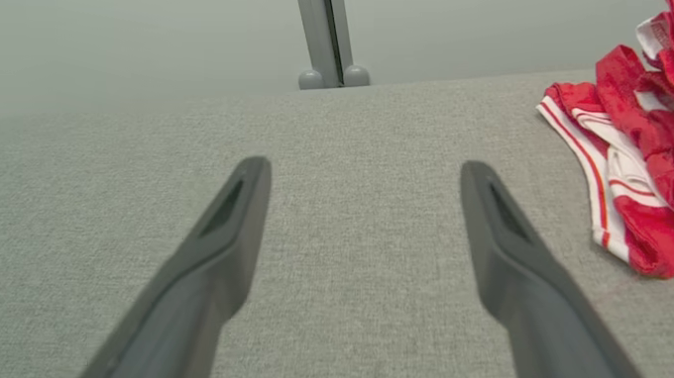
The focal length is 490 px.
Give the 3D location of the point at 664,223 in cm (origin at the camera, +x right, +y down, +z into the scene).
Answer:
(17.1, 1.8, 24.2)

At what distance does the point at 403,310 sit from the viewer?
0.791 feet

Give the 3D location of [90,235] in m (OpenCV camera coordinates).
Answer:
(-0.156, 0.028, 0.321)

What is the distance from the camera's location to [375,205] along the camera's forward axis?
300 millimetres

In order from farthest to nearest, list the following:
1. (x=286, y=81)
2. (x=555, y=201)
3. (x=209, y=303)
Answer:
1. (x=286, y=81)
2. (x=555, y=201)
3. (x=209, y=303)

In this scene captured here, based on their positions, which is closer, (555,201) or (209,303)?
(209,303)

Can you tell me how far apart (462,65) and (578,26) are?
16.9 cm

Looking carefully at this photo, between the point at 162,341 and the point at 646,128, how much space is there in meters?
0.294

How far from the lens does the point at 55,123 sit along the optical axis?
48.1cm

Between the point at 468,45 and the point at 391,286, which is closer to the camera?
the point at 391,286

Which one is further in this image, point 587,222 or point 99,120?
point 99,120

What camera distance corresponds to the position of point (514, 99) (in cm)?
38.5

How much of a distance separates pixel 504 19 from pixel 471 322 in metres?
0.540

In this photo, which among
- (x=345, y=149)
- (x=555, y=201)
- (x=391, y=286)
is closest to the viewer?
(x=391, y=286)

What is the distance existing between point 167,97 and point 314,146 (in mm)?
534

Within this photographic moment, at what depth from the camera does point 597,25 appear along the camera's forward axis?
0.630 meters

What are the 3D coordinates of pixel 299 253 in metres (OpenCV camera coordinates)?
(-0.021, 0.035, 0.278)

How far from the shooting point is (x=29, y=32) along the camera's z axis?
2.510 ft

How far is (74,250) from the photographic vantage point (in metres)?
0.311

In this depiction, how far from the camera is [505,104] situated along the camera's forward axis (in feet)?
1.241

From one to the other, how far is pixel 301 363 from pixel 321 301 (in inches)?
1.31

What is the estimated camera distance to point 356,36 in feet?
2.293

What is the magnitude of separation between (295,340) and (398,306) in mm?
52
